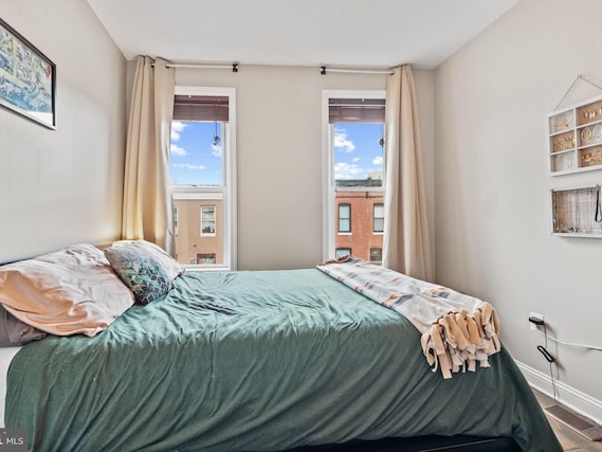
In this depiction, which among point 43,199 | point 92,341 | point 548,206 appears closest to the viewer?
point 92,341

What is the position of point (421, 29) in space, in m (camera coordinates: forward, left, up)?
(2.57, -0.92, 1.51)

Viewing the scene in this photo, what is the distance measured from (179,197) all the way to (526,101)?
2815 millimetres

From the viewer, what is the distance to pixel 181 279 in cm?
215

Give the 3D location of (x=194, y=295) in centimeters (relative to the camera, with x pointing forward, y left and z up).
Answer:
(175, 57, -37)

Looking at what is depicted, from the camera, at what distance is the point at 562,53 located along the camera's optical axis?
6.47 feet

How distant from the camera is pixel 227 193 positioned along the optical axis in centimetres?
310

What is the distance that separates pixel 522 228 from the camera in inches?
89.6

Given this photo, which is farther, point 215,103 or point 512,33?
point 215,103

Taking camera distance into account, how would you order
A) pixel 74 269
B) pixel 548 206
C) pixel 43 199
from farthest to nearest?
pixel 548 206, pixel 43 199, pixel 74 269

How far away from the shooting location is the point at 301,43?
108 inches

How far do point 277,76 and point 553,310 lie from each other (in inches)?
110

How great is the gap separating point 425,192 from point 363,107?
102 centimetres

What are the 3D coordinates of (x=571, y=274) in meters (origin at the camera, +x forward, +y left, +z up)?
(1.95, -1.55, -0.28)

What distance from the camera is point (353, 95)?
320 cm

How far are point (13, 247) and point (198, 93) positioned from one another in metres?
2.06

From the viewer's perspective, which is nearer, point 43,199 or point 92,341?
point 92,341

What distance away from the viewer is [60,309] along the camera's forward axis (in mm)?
1130

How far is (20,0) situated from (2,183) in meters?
0.88

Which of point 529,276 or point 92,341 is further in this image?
point 529,276

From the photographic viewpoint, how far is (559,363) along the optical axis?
2.02 metres

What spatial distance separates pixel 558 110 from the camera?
1979mm

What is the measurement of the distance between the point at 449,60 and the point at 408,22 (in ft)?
2.52
